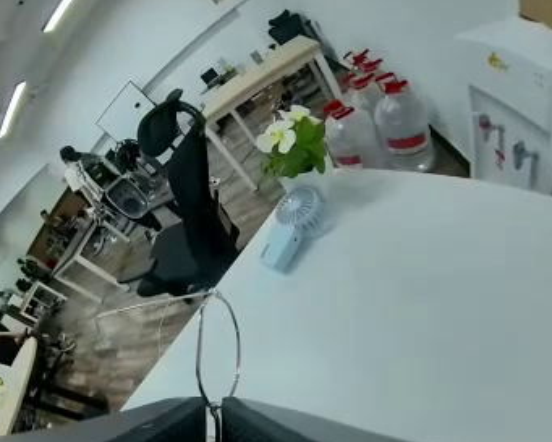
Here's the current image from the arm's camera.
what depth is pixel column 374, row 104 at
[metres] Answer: It's 1.382 metres away.
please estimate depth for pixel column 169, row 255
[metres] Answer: The camera is 1.292 metres from pixel column 169, row 255.
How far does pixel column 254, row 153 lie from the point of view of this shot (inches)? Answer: Depth: 115.7 inches.
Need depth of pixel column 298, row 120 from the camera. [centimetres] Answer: I'd estimate 35.0 centimetres.
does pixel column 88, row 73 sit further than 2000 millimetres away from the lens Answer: yes
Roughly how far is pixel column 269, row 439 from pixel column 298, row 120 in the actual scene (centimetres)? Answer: That's roughly 35.9 centimetres.
